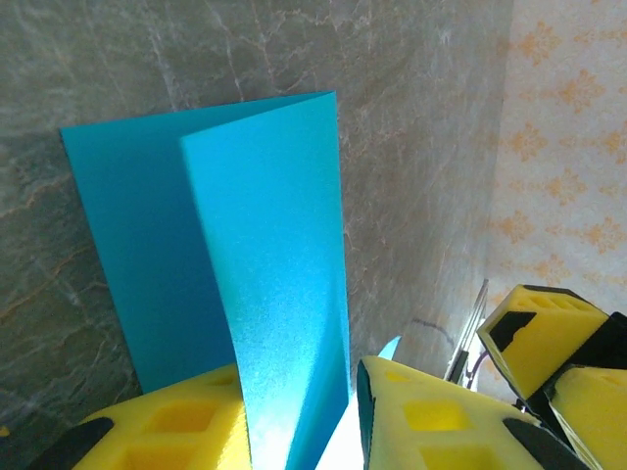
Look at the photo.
Tell me how far into the scene the spot at pixel (460, 276) sits, measured from the camera. roughly 43.8 cm
which one is more distant the spot at pixel (34, 49) or the spot at pixel (359, 93) the spot at pixel (359, 93)
What's the spatial distance between the spot at pixel (359, 93) and the spot at pixel (397, 383)? roughly 12.0 cm
How far does the spot at pixel (397, 383) lie from the point of view of this shot? roughly 7.5 cm
How far off is the spot at pixel (439, 433) from whoever took this picture? roughly 5.9 cm
Of the two, the spot at pixel (578, 56) and the spot at pixel (166, 272), which is closest to the camera? the spot at pixel (166, 272)
